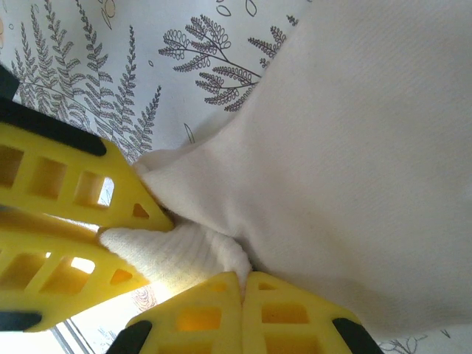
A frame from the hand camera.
side-to-side offset of the cream-white fabric sock at (336, 177) from fingertips
In millimetres, please.
Answer:
right: 25
How much higher or lower than the tool line is the cream-white fabric sock at (336, 177), as seen by the wrist camera? In millimetres, please.
Answer:
up: 39
